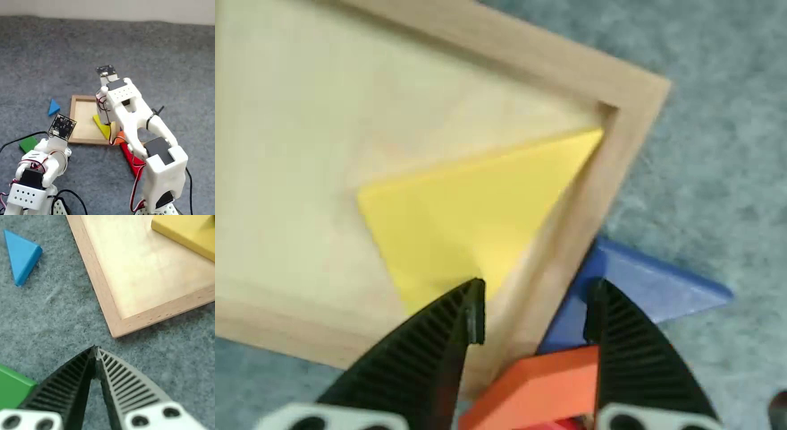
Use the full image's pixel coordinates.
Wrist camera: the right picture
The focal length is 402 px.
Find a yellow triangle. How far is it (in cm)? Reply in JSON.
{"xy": [474, 215], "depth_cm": 11.3}
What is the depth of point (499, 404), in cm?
13.1
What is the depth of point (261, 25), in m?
0.100
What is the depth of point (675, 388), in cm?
8.2
